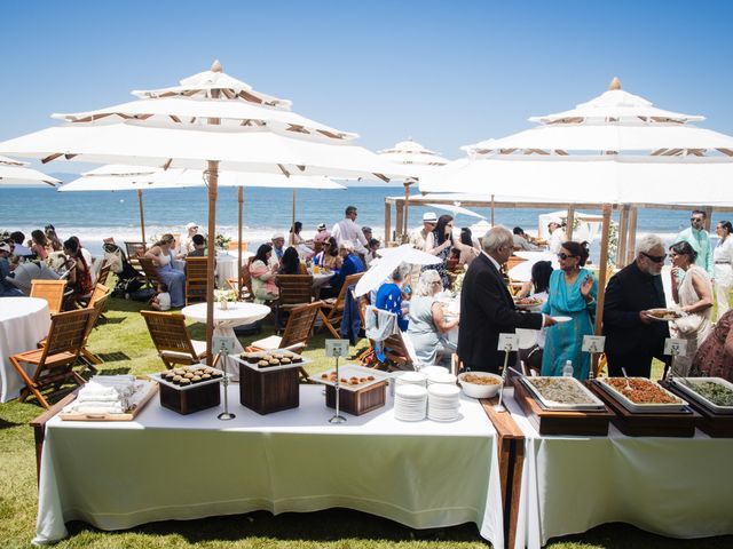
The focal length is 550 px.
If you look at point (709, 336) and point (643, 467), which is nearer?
point (643, 467)

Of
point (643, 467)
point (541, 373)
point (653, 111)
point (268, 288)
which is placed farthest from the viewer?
point (268, 288)

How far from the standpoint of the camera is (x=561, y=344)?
15.4 feet

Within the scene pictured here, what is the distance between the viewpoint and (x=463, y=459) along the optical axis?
129 inches

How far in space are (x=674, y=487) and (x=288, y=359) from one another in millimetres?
2476

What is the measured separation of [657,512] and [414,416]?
5.21 ft

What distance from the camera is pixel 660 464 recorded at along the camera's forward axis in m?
3.24

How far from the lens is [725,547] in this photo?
11.0ft

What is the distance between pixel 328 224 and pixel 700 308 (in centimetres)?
4921

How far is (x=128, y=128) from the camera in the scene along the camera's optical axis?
132 inches

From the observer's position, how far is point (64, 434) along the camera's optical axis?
3289 mm

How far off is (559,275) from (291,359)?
2494 millimetres

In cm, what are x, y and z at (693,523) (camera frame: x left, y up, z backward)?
(-200, -153, -336)

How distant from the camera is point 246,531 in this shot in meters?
3.46

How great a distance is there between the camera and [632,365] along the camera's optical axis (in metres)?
4.65

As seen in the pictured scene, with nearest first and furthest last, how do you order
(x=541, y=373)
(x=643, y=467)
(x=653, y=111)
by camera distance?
(x=643, y=467)
(x=653, y=111)
(x=541, y=373)

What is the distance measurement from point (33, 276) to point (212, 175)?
5124 mm

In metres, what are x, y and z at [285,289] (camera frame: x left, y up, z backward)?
(1.23, -0.24, -8.36)

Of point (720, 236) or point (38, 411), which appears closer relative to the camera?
point (38, 411)

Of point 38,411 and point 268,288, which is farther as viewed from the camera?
point 268,288

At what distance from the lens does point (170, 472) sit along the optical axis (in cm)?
335

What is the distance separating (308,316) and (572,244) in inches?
118

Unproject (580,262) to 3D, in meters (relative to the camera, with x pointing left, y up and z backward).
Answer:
(-1.81, 0.10, -4.64)
